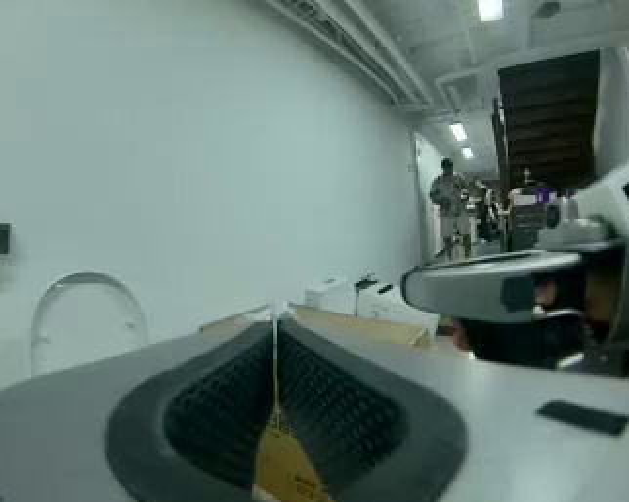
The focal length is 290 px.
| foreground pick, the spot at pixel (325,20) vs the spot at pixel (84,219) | spot at pixel (84,219) |
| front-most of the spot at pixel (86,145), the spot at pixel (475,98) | spot at pixel (86,145) |
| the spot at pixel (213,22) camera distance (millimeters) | 1180 |
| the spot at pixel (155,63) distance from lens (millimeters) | 961 |
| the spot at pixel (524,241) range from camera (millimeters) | 2826 |
